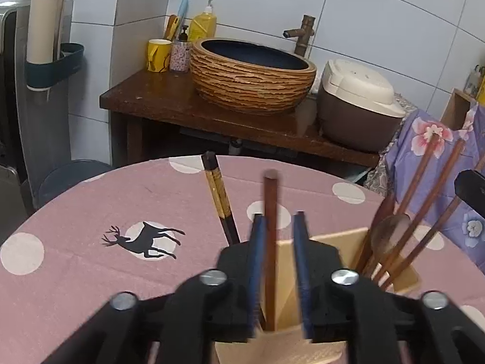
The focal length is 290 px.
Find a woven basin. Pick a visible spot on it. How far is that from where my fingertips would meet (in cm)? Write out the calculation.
Where the fingertips would meet: at (278, 223), depth ≈ 13.1 cm
Woven basin: at (252, 74), depth ≈ 71.2 cm
Forward = object depth - fingertip depth = 71.2 - 13.1 = 58.1 cm
Right of the fingertips ≈ -6.6 cm
Down from the fingertips ≈ -21.2 cm
Total distance = sqrt(forward^2 + right^2 + down^2) = sqrt(58.1^2 + (-6.6)^2 + (-21.2)^2) = 62.2 cm
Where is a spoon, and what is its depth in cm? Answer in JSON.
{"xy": [386, 233], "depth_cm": 22.4}
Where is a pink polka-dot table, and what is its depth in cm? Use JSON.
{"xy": [87, 247], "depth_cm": 30.3}
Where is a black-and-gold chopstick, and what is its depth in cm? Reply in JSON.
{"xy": [219, 197], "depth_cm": 16.5}
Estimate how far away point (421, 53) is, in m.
1.109
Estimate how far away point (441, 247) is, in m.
0.481
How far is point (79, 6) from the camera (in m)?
0.623
